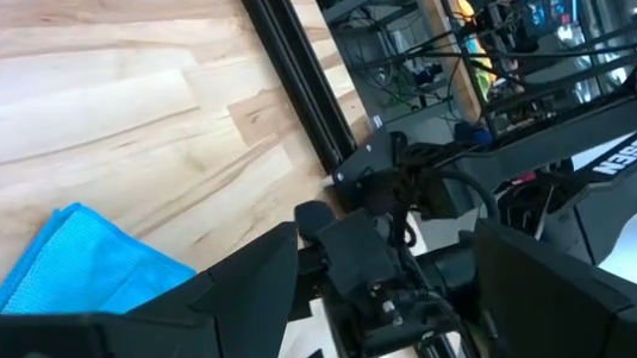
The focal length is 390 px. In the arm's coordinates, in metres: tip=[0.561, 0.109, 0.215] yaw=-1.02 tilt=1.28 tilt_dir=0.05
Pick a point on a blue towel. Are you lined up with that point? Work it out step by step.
Blue towel: at (87, 269)
Where the gripper would land if lowered vertically: (28, 338)
Error right in the image ~ 0.010 m
Error up in the image ~ 0.039 m
Image right, in the arm's axes = (cos(yaw), sin(yaw)) = (cos(-1.02), sin(-1.02)) = (0.523, -0.852)
Image up, in the arm's axes = (-sin(yaw), cos(yaw)) = (0.852, 0.523)
Move = error right * image right + error up * image up = 0.010 * (0.523, -0.852) + 0.039 * (0.852, 0.523) = (0.038, 0.012) m
New position = tip + move = (0.561, 0.109) + (0.038, 0.012) = (0.599, 0.121) m
Distance to move = sqrt(0.038**2 + 0.012**2) = 0.040 m
Lined up (within 0.02 m)? 0.040 >= 0.02, so no
